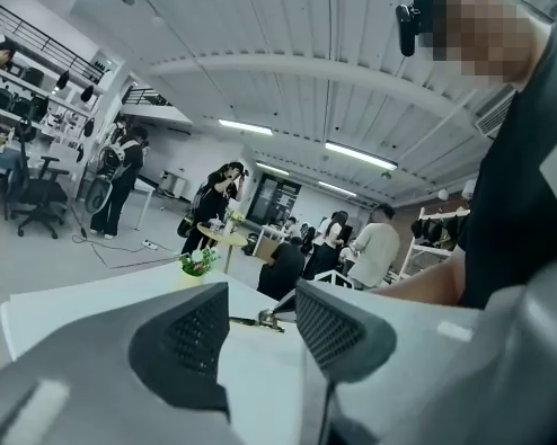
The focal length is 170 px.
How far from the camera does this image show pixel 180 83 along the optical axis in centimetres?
237.3

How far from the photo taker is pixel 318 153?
12.141 feet

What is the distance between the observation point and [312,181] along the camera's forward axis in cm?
437.7

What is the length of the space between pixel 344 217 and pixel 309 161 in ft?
6.763

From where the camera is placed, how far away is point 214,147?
13.028 ft

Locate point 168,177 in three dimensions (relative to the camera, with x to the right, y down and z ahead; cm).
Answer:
(-311.0, -122.4, 412.6)

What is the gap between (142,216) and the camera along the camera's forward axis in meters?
2.217

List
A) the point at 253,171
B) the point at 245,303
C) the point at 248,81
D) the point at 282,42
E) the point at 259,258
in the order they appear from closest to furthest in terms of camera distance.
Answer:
the point at 245,303, the point at 282,42, the point at 248,81, the point at 259,258, the point at 253,171

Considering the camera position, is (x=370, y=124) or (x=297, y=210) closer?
(x=370, y=124)

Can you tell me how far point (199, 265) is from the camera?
51.6 cm

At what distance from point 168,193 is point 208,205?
3.301m

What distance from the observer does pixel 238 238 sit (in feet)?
6.267

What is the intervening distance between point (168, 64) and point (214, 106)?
1353mm

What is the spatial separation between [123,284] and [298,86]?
265.2cm

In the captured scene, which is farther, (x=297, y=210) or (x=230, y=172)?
(x=297, y=210)

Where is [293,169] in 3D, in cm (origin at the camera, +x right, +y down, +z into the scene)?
(42.3, -140.5, 440.6)

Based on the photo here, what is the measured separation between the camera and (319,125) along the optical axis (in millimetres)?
2717

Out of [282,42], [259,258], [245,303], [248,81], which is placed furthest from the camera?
[259,258]

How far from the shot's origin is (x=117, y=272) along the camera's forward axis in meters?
1.264

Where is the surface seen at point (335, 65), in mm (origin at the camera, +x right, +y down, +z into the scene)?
(634, -1567, 1290)

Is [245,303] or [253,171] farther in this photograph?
[253,171]

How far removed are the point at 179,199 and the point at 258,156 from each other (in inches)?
100.47

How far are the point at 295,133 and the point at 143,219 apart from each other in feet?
11.723
